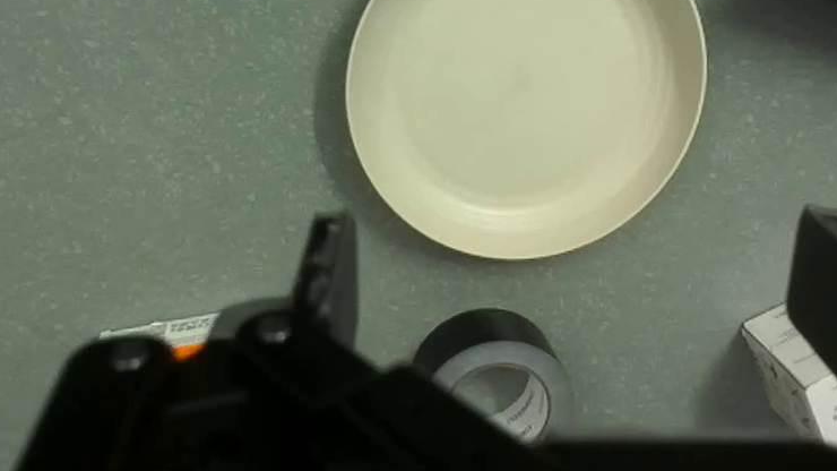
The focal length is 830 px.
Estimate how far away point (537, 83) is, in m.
0.599
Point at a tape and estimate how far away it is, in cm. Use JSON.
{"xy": [482, 330], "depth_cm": 61.4}
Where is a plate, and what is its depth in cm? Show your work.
Location: (527, 82)
Opposite edges: (357, 158), (693, 1)
Span in the image = sqrt((693 - 357)^2 + (158 - 1)^2) = 371 px
Physical span: about 25.4 cm
Distance from the camera = focal length * physical span / span in the image = 830 * 25.4 / 371 = 56.8 cm
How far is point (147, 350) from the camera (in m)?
0.110
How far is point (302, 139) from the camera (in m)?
0.600
